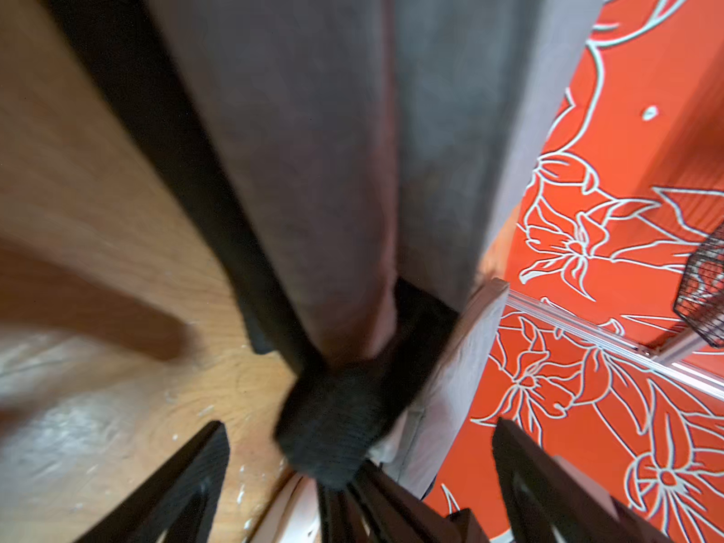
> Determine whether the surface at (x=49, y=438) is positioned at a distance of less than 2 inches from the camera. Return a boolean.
False
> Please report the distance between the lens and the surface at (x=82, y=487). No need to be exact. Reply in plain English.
I'd say 3 inches.
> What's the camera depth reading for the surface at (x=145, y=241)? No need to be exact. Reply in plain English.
Somewhere near 3 inches.
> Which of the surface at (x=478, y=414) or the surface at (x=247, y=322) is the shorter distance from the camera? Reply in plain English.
It looks like the surface at (x=247, y=322) is nearer.
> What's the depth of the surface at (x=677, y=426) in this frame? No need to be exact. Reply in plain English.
It's 28 inches away.
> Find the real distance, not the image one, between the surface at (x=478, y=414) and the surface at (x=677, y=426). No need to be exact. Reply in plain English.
Around 17 inches.
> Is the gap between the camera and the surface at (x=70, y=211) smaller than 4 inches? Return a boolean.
True
